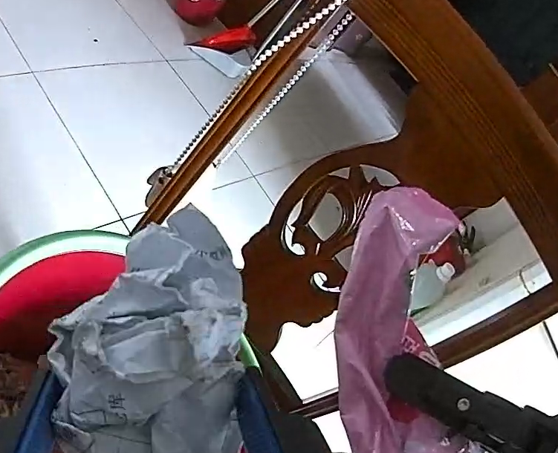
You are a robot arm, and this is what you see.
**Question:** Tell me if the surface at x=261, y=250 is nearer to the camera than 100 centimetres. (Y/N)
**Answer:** Y

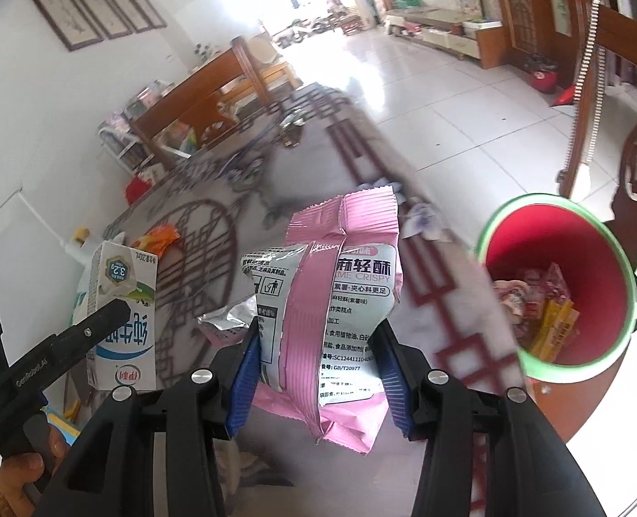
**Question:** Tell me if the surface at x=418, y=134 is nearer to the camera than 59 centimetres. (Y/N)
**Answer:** N

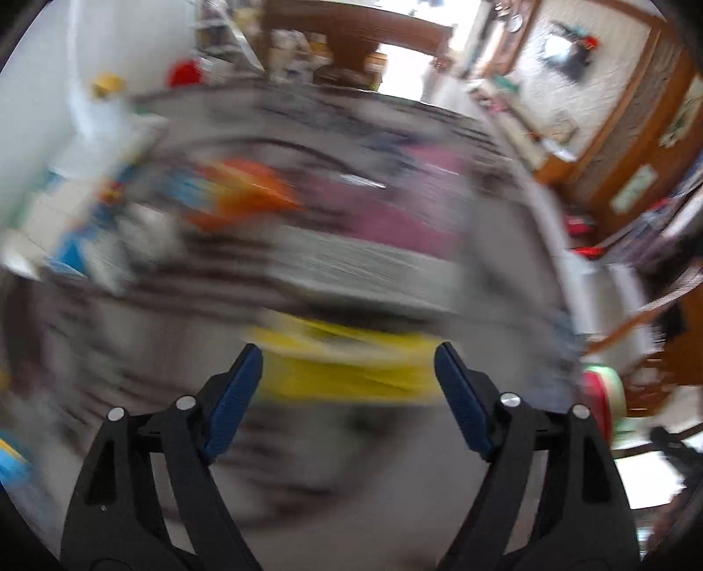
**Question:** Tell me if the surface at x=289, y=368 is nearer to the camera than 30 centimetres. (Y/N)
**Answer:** Y

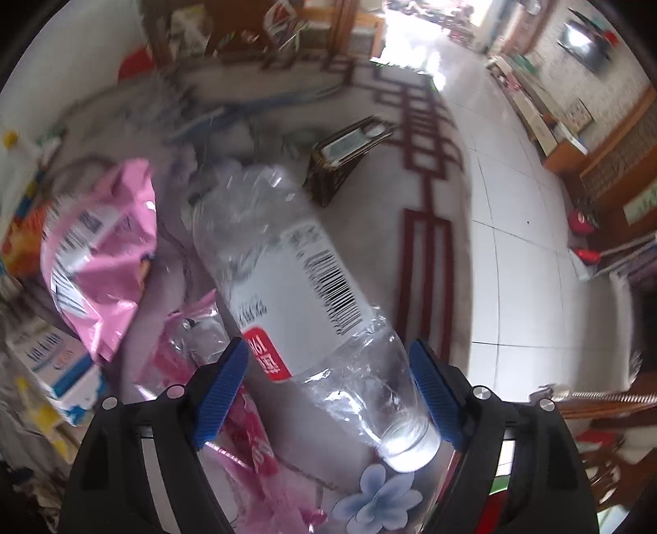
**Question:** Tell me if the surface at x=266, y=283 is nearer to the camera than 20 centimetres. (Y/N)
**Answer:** Y

